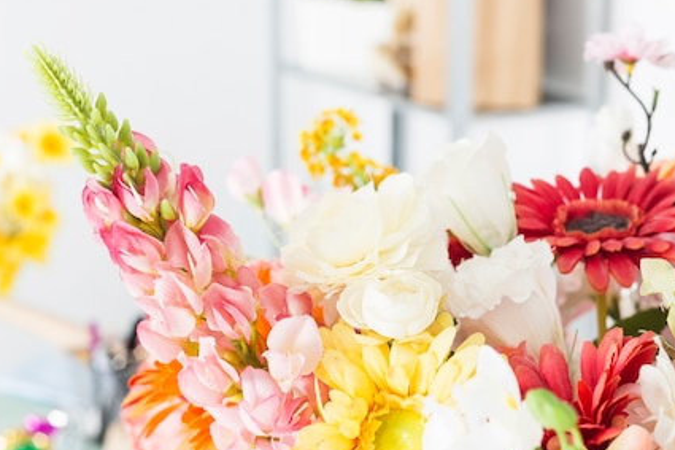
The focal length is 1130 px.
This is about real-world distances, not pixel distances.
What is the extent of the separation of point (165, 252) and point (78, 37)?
217 cm

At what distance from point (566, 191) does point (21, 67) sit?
6.92ft

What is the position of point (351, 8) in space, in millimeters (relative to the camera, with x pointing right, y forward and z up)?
(25, 1957, 378)

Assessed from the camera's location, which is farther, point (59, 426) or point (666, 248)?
point (59, 426)

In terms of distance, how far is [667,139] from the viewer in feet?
2.98

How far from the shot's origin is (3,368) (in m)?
2.48

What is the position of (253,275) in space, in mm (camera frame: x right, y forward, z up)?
(-27, 367, -16)

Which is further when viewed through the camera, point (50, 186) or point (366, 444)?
point (50, 186)

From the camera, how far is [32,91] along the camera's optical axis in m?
2.37

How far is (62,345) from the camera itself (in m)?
1.48

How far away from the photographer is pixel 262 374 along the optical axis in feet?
1.15

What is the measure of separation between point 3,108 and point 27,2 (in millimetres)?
230

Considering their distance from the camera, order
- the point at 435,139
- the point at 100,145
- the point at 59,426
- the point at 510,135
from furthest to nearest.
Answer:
the point at 435,139
the point at 510,135
the point at 59,426
the point at 100,145

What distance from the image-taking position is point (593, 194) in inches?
17.8

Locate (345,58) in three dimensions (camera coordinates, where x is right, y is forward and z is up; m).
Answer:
(0.01, 2.02, 0.30)

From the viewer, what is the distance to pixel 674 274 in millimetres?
360

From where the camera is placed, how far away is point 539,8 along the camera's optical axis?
1558 millimetres

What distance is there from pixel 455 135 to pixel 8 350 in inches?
53.0

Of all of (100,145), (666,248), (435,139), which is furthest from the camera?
(435,139)

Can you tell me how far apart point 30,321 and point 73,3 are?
1.12 meters

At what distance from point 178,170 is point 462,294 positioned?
105 mm

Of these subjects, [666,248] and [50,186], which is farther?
[50,186]

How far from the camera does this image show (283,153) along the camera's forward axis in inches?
97.3
